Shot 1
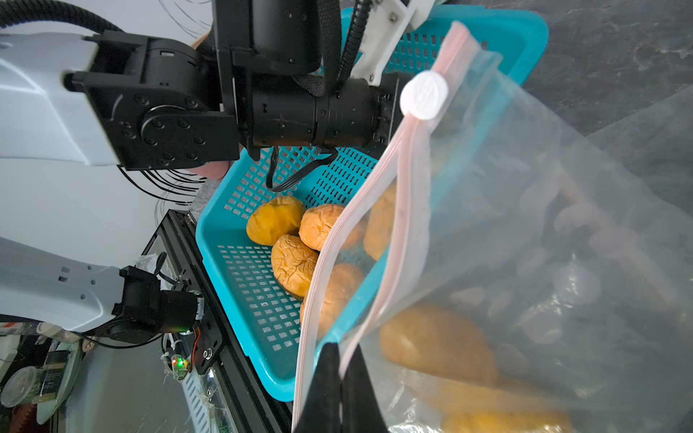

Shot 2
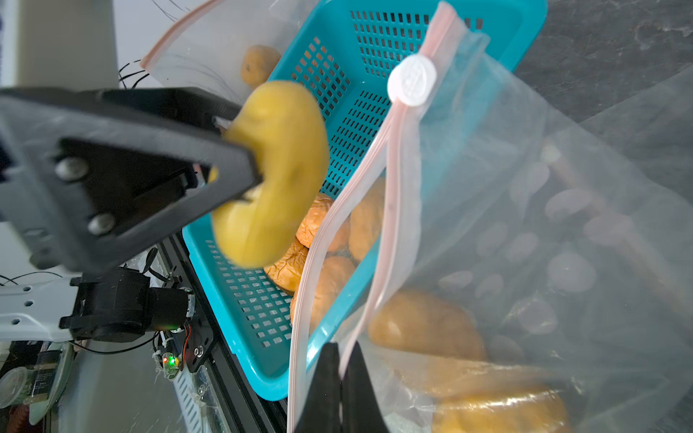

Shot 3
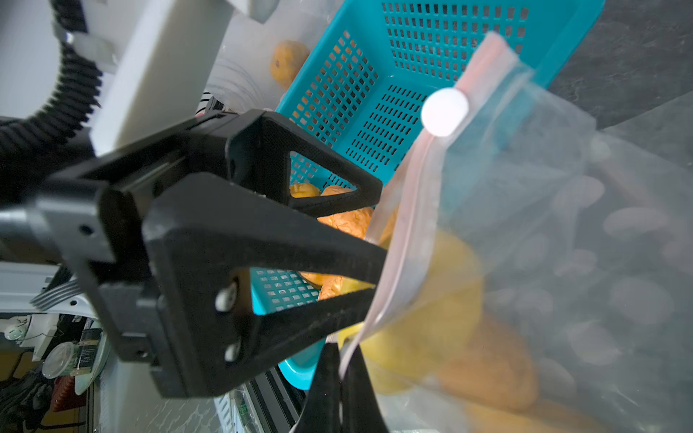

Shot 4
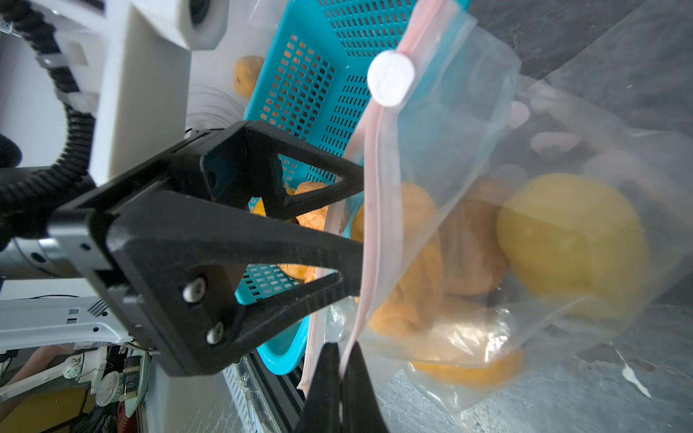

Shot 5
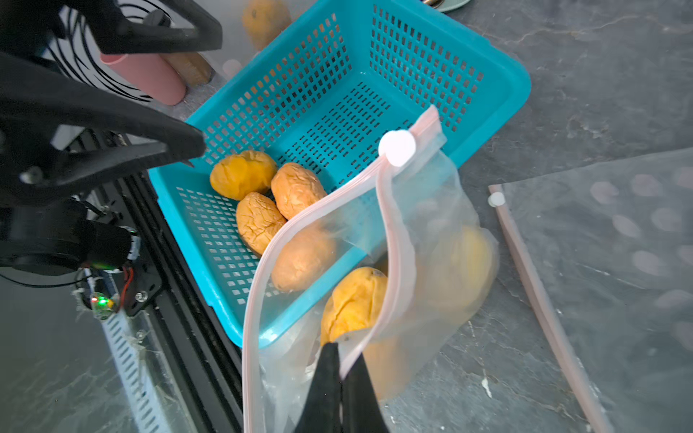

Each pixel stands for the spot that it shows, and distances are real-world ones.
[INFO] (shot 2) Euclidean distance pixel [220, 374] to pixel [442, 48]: 43.6 cm.
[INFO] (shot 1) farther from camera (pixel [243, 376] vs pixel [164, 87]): Pixel [243, 376].
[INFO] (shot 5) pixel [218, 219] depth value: 31.0 cm.
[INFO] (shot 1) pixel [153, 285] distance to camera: 36.9 cm.
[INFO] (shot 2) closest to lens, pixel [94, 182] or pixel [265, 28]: Pixel [94, 182].
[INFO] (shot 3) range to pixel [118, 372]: 59.1 cm.
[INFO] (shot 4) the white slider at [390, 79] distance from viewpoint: 8.0 cm.
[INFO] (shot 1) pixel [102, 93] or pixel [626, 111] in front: Pixel [102, 93].
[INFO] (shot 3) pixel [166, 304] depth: 5.9 cm.
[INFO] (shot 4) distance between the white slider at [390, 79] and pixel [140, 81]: 8.6 cm.
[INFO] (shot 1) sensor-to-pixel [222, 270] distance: 28.6 cm.
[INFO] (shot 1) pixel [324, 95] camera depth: 16.5 cm.
